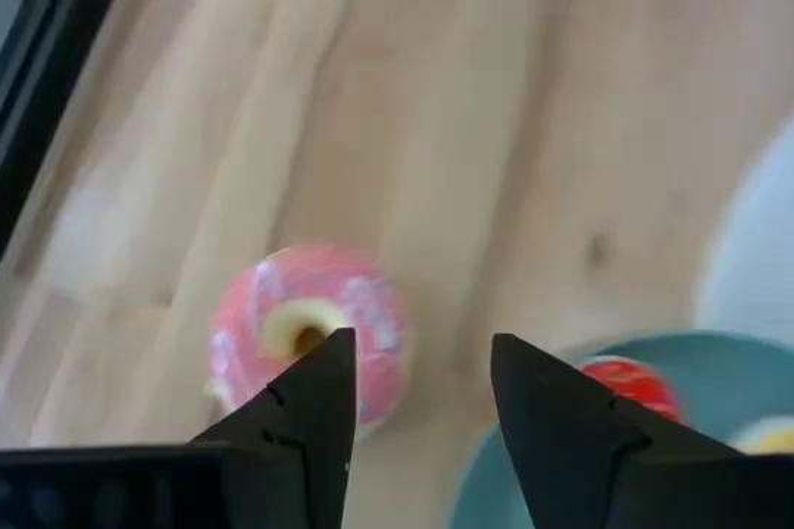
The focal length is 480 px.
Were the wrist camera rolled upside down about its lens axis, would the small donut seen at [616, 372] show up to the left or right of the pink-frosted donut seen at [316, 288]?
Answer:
Left
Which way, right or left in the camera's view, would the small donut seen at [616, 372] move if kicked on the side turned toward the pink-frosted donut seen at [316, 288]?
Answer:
Right
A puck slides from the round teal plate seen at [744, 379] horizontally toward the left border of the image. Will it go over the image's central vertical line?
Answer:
Yes
